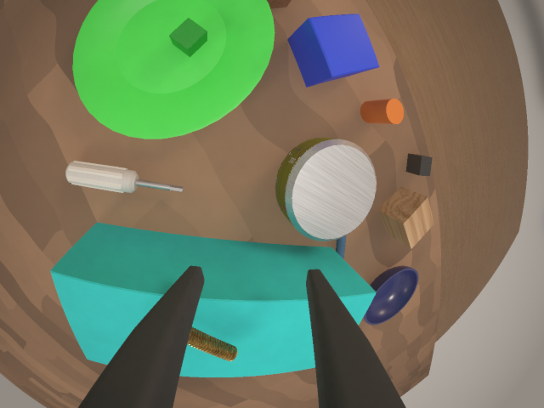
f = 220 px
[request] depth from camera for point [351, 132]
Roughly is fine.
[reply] 8 in.
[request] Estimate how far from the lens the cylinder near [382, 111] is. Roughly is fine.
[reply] 6 in.
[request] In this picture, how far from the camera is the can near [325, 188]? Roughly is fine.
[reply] 6 in.
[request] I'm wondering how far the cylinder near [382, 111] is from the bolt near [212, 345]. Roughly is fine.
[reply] 8 in.
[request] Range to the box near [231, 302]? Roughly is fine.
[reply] 5 in.
